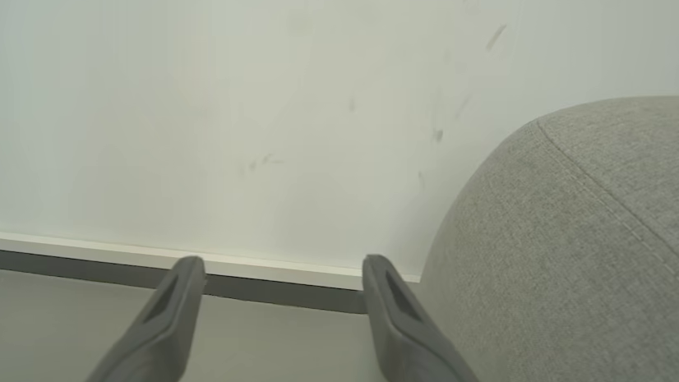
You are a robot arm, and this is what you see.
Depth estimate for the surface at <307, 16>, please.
15.8 inches.
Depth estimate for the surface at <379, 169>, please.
17.8 inches.
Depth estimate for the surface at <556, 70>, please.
15.9 inches.
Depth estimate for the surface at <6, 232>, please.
20.9 inches.
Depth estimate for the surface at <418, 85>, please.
16.4 inches.
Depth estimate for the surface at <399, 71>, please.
16.3 inches.
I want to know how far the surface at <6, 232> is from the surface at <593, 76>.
29.3 inches.
